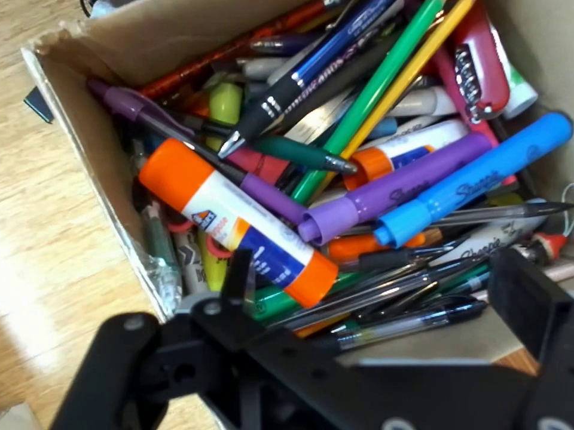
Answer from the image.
The breadth of the blue marker seen at column 473, row 179 is about 17 millimeters.
